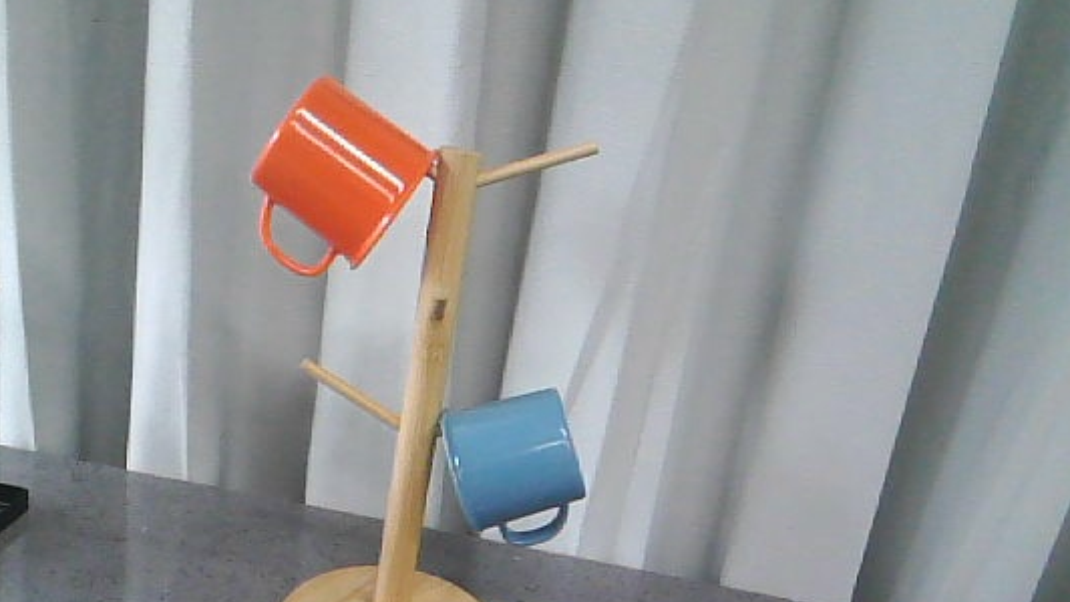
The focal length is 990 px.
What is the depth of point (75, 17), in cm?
64.8
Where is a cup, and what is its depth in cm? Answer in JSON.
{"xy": [336, 164], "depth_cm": 46.9}
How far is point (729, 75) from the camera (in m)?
0.603
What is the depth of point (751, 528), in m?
0.722
